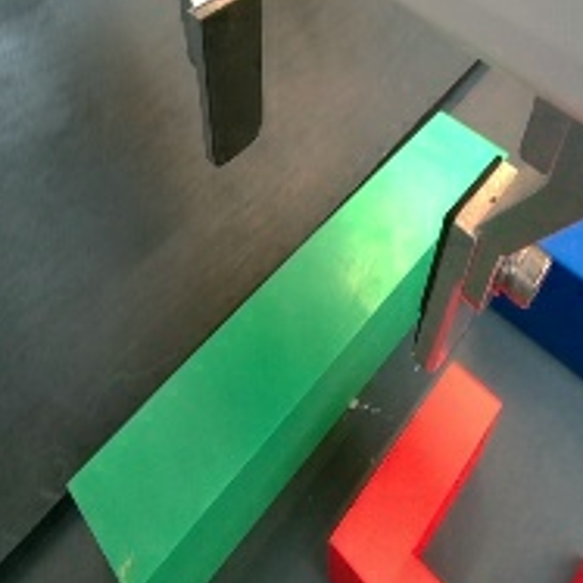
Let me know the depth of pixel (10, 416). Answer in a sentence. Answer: I'd estimate 173 millimetres.
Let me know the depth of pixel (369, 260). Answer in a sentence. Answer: I'd estimate 192 millimetres.
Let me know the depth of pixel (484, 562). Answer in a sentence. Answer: I'd estimate 170 millimetres.
